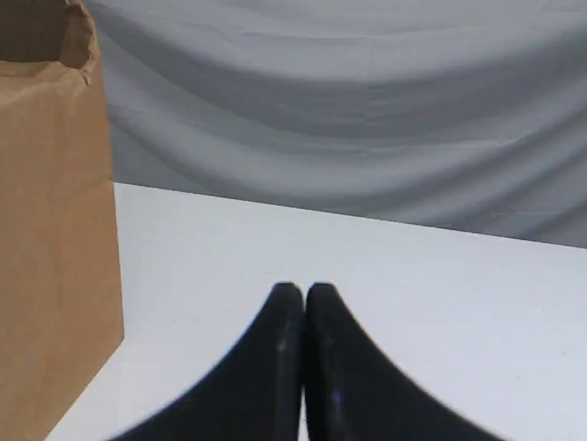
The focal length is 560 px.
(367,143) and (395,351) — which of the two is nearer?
(395,351)

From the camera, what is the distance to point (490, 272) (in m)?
0.628

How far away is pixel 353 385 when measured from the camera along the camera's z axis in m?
0.077

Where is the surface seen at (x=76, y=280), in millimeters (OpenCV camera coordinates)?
(-146, 40, 384)

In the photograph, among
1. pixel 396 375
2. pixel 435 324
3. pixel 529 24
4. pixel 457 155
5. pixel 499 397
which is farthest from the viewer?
pixel 457 155

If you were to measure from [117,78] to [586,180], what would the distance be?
1152mm

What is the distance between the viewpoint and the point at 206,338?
48.6 cm

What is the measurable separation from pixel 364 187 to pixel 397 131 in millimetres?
166

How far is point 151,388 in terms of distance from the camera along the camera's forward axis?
0.430 meters

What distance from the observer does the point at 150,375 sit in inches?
17.39

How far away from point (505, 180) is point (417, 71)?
34.4 cm

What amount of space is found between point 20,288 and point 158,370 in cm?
15.1

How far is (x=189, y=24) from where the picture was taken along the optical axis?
1.288 metres

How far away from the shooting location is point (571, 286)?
2.015ft

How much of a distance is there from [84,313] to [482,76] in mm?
1049

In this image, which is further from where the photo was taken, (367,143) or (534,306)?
(367,143)

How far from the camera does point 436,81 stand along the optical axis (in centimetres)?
122.9

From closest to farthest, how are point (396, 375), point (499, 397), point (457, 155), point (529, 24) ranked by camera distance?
point (396, 375) → point (499, 397) → point (529, 24) → point (457, 155)

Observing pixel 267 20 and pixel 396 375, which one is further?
pixel 267 20

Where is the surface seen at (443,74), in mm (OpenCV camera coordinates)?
(334, -324, 1219)

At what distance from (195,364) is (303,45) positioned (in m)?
0.963

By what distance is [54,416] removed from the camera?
1.286ft

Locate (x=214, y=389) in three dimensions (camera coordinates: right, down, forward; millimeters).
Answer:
(-10, 22, 75)
